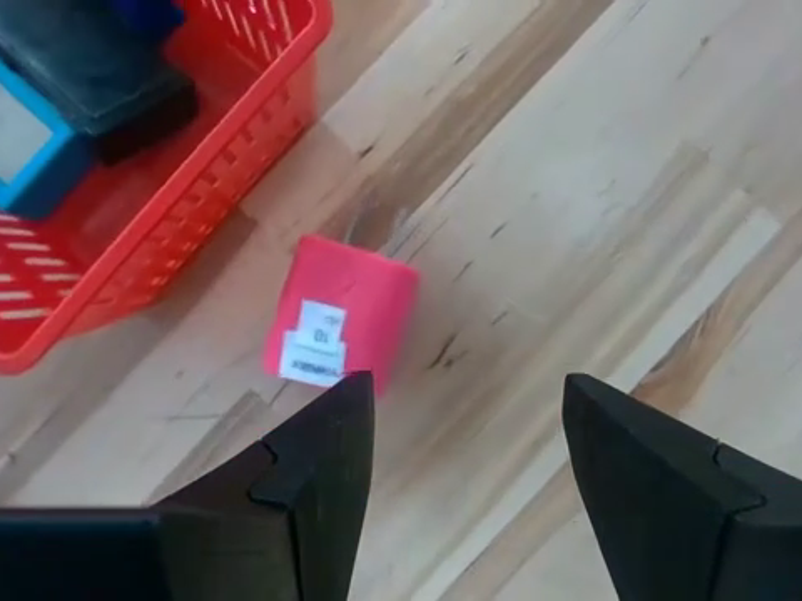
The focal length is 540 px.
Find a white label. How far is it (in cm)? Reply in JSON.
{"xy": [313, 349], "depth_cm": 13.4}
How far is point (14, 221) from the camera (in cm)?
16.5
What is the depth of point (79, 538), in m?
0.035
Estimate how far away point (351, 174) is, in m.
0.171
